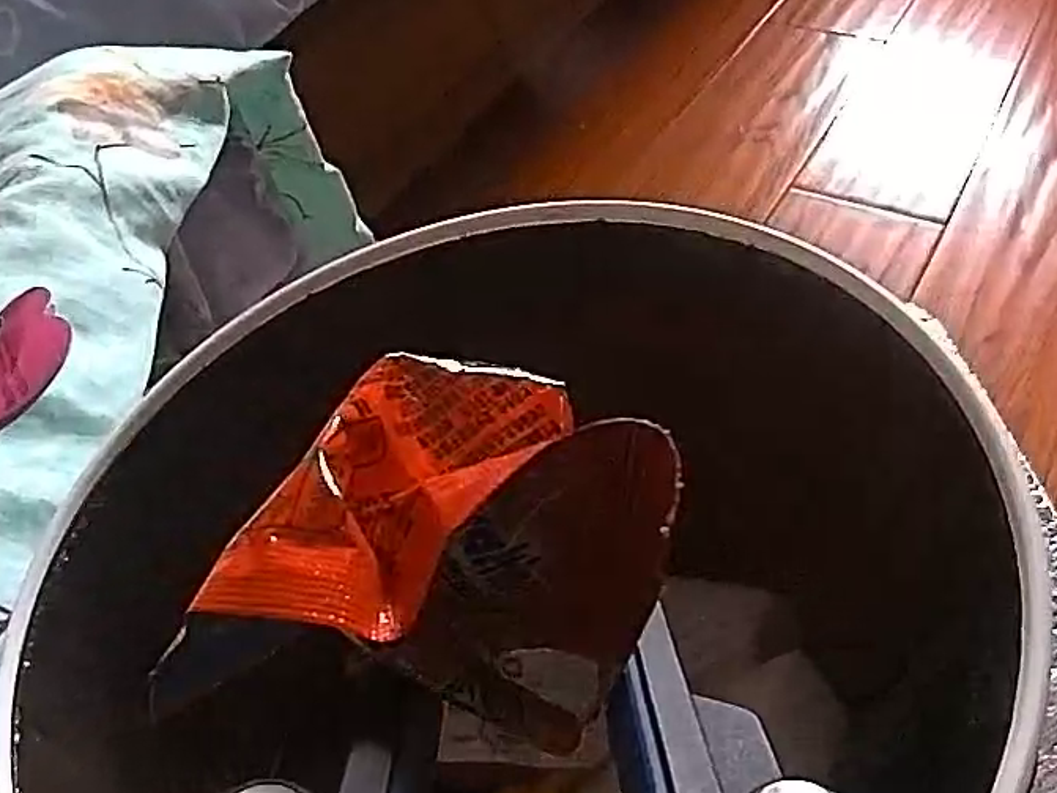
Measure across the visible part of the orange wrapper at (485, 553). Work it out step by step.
Actual span ~ 4.5 cm
Edges: (243, 528), (662, 573)
Apparent span = sqrt((662 - 243)**2 + (573 - 528)**2) = 421 px
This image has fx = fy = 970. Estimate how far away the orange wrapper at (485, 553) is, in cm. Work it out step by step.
Distance from the camera = focal length * actual span / apparent span = 970 * 4.5 / 421 = 10.4 cm
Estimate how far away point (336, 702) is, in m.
0.10
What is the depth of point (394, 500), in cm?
10.3
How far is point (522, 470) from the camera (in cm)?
9.7
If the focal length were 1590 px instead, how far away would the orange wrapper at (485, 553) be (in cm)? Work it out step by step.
Distance from the camera = focal length * actual span / apparent span = 1590 * 4.5 / 421 = 17.0 cm
